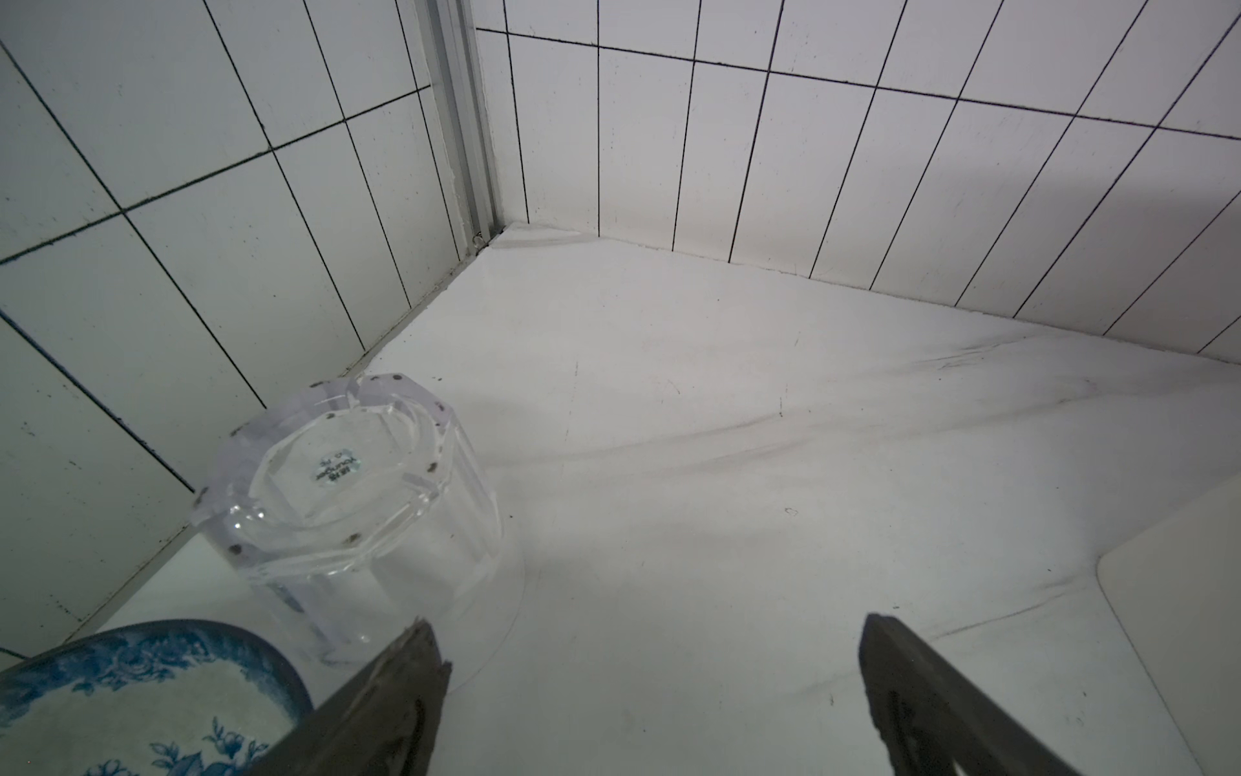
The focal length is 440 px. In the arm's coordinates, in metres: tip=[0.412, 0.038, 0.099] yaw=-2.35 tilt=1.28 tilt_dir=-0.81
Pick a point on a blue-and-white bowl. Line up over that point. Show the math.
Blue-and-white bowl: at (170, 696)
Spot straight below the gripper: (620, 731)
Gap right in the image ~ -0.153 m
Gap up in the image ~ 0.007 m
Image right, in the arm's axes = (cos(yaw), sin(yaw)) = (cos(-2.35), sin(-2.35)) = (-0.703, -0.711)
Image up, in the arm's axes = (-sin(yaw), cos(yaw)) = (0.711, -0.703)
Move = gap right * image right + gap up * image up = -0.153 * (-0.703, -0.711) + 0.007 * (0.711, -0.703) = (0.113, 0.104) m
Target = tip + move = (0.412, 0.038) + (0.113, 0.104) = (0.525, 0.142) m
Distance to move = sqrt(0.113**2 + 0.104**2) = 0.154 m
Already lined up (within 0.02 m)? 0.154 >= 0.02, so no
